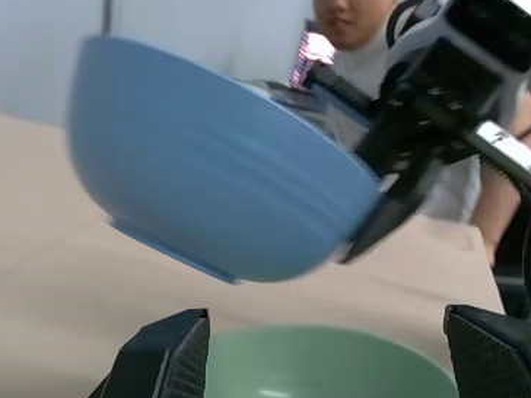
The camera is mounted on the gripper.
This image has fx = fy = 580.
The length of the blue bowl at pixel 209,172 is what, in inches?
I'd say 4.4 in.
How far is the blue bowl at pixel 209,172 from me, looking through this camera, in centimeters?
That's 18.7 cm.
